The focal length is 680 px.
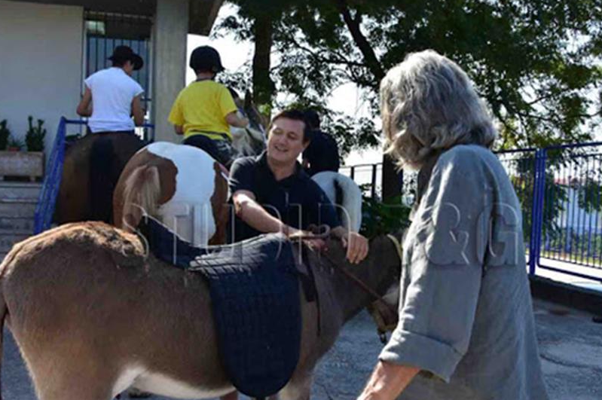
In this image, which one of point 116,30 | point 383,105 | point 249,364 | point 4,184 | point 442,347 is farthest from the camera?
point 116,30

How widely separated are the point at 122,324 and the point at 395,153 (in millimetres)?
1322

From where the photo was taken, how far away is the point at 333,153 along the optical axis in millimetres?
6391

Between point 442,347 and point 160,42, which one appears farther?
point 160,42

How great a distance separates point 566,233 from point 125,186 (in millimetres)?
7432

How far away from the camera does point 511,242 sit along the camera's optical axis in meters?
1.69

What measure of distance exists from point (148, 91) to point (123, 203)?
6.83 meters

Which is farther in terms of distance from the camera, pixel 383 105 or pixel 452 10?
pixel 452 10

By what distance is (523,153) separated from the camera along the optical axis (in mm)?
11080

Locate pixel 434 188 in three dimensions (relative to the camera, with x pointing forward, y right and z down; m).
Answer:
(1.66, 0.33, -0.03)

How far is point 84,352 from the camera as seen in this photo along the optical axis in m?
2.54

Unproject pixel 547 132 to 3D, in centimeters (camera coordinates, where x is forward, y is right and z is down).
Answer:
(1347, 493, -134)

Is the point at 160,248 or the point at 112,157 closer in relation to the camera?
the point at 160,248

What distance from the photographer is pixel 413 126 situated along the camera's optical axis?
70.7 inches

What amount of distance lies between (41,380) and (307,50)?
973 cm

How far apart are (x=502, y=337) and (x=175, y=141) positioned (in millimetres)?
8581

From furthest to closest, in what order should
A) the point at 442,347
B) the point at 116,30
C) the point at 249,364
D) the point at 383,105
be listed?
the point at 116,30 > the point at 249,364 > the point at 383,105 > the point at 442,347

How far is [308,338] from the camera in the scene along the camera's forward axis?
3.06 m

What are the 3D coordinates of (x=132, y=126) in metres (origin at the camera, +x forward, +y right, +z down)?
(6.51, -1.59, -0.70)

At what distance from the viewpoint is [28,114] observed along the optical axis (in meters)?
11.3

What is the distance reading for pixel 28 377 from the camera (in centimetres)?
534

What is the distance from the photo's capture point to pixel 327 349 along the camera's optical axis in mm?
3217

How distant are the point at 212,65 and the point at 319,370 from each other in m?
2.75
